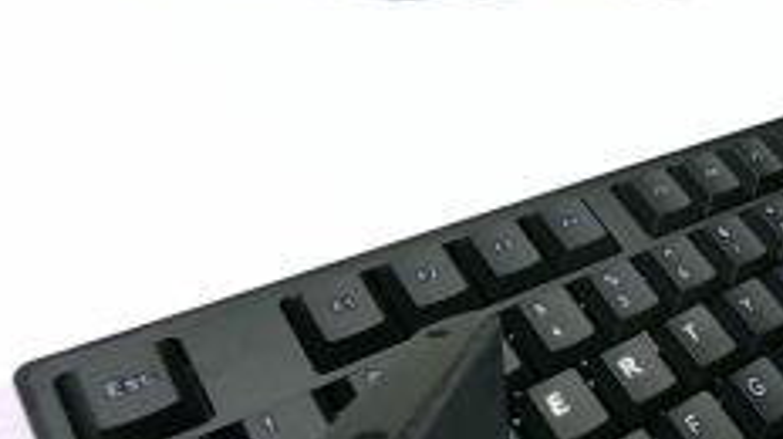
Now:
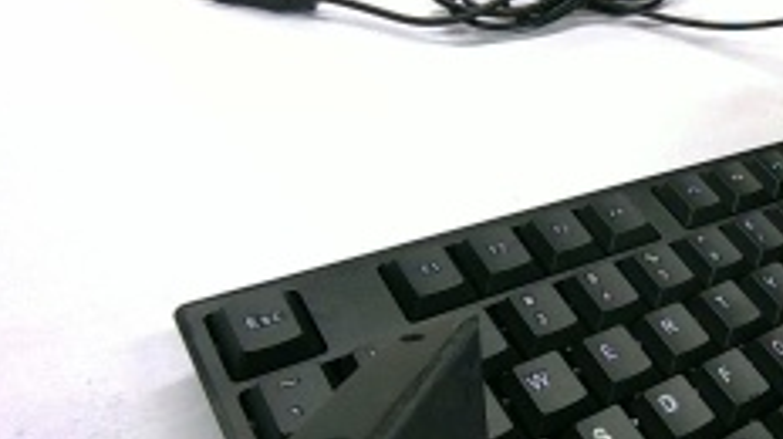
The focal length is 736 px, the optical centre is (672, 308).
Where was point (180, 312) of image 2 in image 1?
[22, 374]
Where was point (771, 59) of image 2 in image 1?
[750, 16]
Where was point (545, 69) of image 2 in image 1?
[493, 30]
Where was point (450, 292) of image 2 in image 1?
[368, 333]
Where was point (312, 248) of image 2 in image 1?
[208, 264]
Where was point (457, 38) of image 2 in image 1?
out of view
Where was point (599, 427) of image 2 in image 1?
out of view
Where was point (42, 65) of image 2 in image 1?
out of view
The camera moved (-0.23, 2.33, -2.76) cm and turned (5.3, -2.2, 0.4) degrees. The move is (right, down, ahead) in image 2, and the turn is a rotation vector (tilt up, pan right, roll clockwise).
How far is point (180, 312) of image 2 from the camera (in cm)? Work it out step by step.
Same point in image 1: (22, 374)
Lens distortion: small
With the camera's turn undone = (22, 374) rotated by (-5.3, 2.2, -0.4) degrees = (64, 445)
Shift in y = 445 - 312 = 133 px
Pixels from centre = 445 - 308 = 137 px
Depth = (focal length * move down - pixels from centre * move ahead) / shift = (736 * 2.33 - 137 * (-2.76)) / 133 = (1714.88 - (-378.12)) / 133 = 2093 / 133 = 15.7 cm
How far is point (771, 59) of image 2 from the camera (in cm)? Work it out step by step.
Same point in image 1: (750, 16)
Lens distortion: small
With the camera's turn undone = (750, 16) rotated by (-5.3, 2.2, -0.4) degrees = (774, 90)
Shift in y = 90 - 59 = 31 px
Pixels from centre = 90 - 308 = -218 px
Depth = (focal length * move down - pixels from centre * move ahead) / shift = (736 * 2.33 - (-218) * (-2.76)) / 31 = (1714.88 - 601.68) / 31 = 1113.2 / 31 = 35.9 cm
